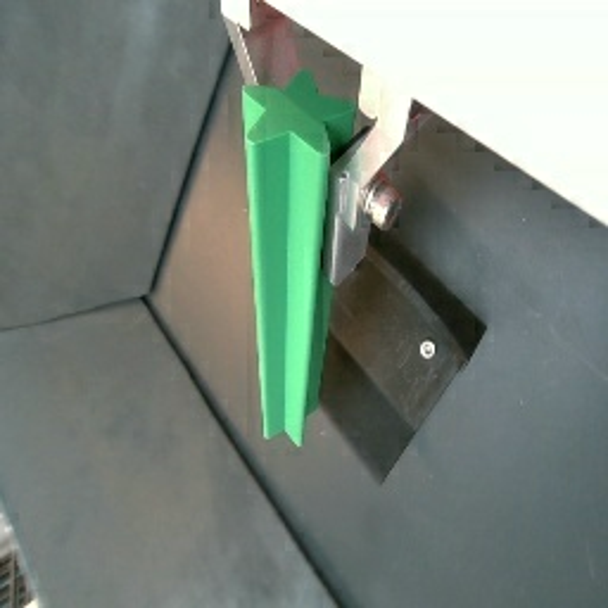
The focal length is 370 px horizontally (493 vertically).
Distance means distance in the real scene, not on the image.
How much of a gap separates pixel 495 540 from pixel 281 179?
26.0cm

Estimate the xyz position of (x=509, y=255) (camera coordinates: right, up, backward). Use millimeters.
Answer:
(138, 24, -240)

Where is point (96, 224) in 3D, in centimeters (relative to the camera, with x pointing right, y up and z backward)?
(-21.8, 6.5, -40.0)

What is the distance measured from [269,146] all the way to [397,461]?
0.247m

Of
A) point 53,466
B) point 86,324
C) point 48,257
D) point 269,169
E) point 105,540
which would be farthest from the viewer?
point 86,324

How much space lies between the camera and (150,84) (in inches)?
13.63

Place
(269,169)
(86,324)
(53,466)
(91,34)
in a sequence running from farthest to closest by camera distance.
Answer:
(86,324) → (53,466) → (91,34) → (269,169)

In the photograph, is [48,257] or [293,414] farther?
[48,257]

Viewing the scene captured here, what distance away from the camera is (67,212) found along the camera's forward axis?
0.391 metres

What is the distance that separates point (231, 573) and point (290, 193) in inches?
12.55

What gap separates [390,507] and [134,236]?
1.091 feet

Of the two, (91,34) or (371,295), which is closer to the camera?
(371,295)

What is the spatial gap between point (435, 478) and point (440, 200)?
15.6 centimetres

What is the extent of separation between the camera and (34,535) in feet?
1.187

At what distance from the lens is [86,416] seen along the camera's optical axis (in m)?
0.402

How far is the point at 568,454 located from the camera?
0.233 m

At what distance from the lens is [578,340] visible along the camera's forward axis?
0.735 ft

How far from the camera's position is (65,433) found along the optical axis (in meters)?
0.397

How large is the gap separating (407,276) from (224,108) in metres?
0.227

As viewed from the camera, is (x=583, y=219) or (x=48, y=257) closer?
(x=583, y=219)

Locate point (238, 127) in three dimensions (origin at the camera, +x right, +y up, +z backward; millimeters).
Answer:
(-55, 125, -349)

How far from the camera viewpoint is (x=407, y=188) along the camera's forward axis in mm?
271

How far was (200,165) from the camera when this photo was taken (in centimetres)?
38.0
